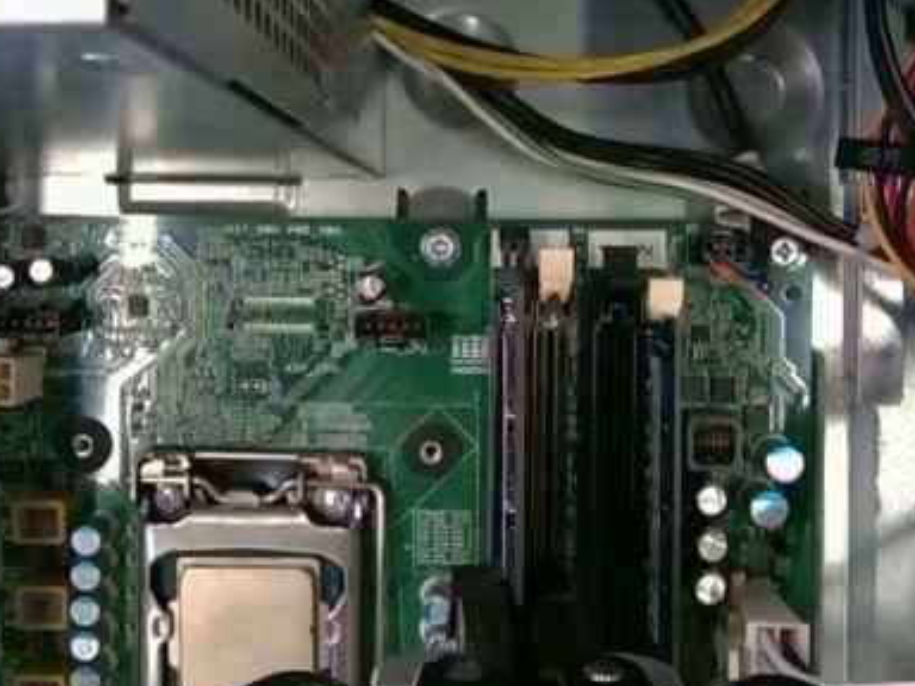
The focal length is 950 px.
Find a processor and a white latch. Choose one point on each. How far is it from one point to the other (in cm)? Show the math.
Processor: at (241, 630), depth ≈ 19.5 cm
White latch: at (661, 296), depth ≈ 17.8 cm
Gap in the image plane ≈ 10.9 cm
Depth gap = 19.5 − 17.8 = 1.7 cm
Total distance = √(gap in the image plane² + depth gap²) = √(10.9² + 1.7²) = 11.0 cm
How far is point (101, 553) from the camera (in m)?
0.199
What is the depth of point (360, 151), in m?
0.178
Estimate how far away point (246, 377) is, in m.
0.202
